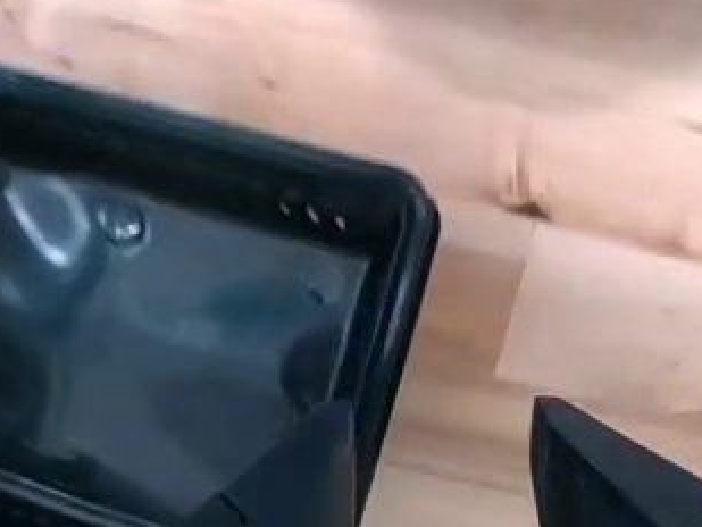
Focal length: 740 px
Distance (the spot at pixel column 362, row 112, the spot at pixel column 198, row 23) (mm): 51
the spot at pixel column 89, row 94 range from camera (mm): 144
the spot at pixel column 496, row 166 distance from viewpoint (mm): 205
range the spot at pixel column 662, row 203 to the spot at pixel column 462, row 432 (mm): 86
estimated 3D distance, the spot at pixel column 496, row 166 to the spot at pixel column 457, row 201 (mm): 14
